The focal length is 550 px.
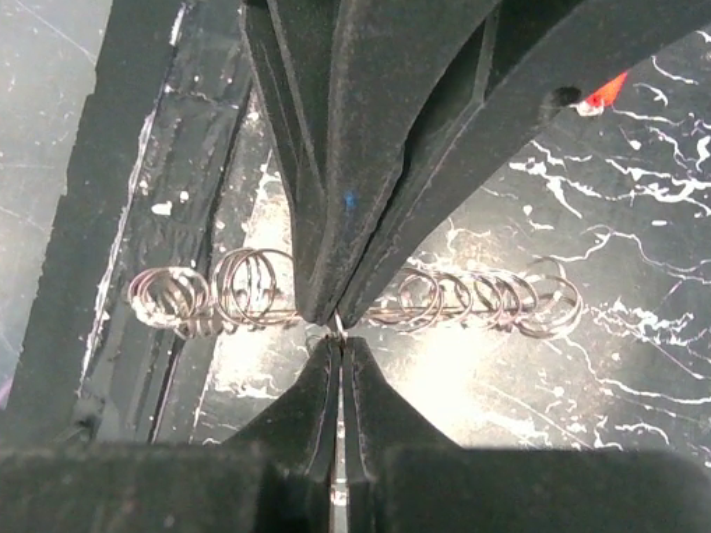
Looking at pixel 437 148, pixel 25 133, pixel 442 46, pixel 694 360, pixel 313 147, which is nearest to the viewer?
pixel 442 46

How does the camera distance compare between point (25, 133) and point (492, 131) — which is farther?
point (25, 133)

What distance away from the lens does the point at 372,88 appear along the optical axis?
0.267ft

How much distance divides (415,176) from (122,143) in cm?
38.2

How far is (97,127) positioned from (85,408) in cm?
22.1

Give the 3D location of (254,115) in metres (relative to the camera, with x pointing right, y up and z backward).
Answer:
(-0.077, 0.116, -0.422)

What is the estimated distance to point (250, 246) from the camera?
0.420m

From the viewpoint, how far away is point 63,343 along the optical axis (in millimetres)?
426

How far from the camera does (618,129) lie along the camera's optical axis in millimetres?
402

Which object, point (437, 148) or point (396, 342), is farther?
point (396, 342)

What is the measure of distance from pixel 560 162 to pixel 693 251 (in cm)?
11.6

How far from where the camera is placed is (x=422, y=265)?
1.344ft

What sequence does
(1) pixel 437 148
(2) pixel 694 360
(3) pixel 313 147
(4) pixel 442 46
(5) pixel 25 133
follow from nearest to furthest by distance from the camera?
(4) pixel 442 46
(1) pixel 437 148
(3) pixel 313 147
(2) pixel 694 360
(5) pixel 25 133

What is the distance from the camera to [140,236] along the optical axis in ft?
1.392

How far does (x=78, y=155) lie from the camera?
42.4 cm

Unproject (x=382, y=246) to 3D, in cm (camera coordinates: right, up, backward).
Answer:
(0.6, 0.4, -11.7)

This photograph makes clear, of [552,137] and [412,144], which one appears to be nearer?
[412,144]

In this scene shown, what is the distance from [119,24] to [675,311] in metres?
0.472

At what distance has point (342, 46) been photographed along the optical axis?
0.076m

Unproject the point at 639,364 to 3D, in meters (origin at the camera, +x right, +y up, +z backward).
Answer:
(0.209, -0.073, -0.402)

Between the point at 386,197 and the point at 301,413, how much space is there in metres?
0.043

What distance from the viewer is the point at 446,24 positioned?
7.1 centimetres

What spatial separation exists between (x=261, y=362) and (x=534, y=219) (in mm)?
230
